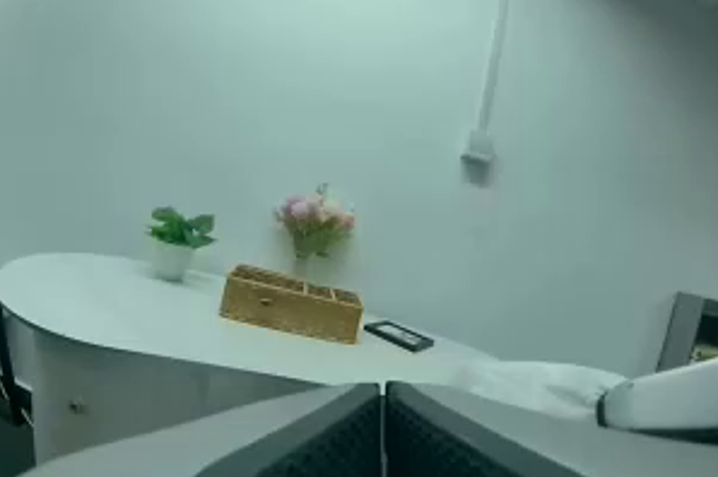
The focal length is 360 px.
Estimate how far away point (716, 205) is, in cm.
140.2
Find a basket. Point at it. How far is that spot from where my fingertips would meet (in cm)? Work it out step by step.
Where the fingertips would meet: at (407, 377), depth ~ 11.0 cm
Basket: at (268, 299), depth ~ 78.7 cm
Ahead = object depth - fingertip depth = 78.7 - 11.0 = 67.7 cm
Right of the fingertips ~ -26.4 cm
Down from the fingertips ~ 14.8 cm
Total distance = sqrt(ahead**2 + right**2 + down**2) = sqrt(67.7**2 + (-26.4)**2 + 14.8**2) = 74.2 cm
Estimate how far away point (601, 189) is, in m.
1.300
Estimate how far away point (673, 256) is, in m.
1.355
